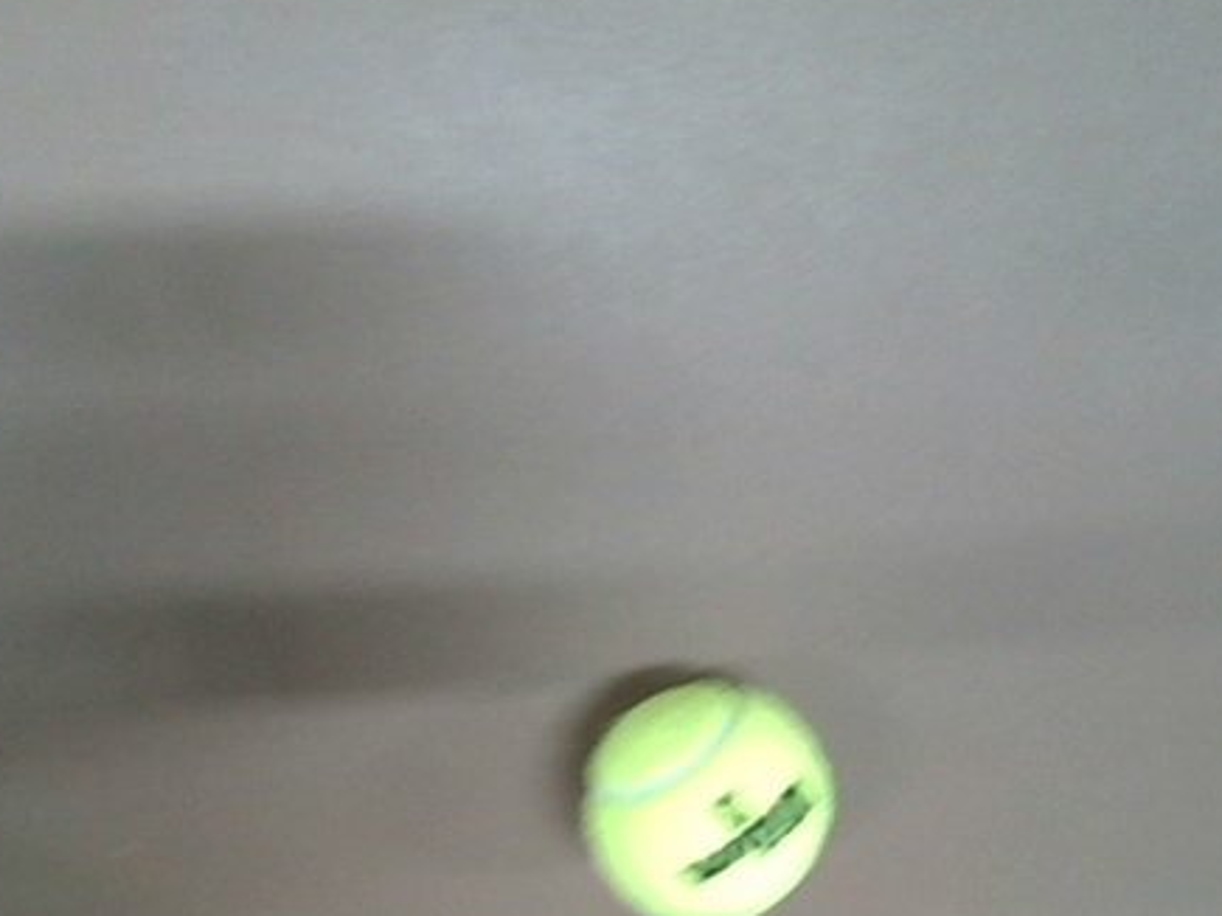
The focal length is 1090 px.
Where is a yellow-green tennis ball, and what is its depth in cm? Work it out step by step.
Position in the image: (706, 810)
Endpoints: (602, 874), (812, 734)
Apparent size = √((812 − 602)² + (874 − 734)²) = 252 px
Actual size ≈ 7.1 cm
Distance from the camera = focal length × actual size / apparent size = 1090 × 7.1 / 252 = 30.7 cm
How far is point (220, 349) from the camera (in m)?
0.290
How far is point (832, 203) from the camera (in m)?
0.297
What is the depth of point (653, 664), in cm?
33.4
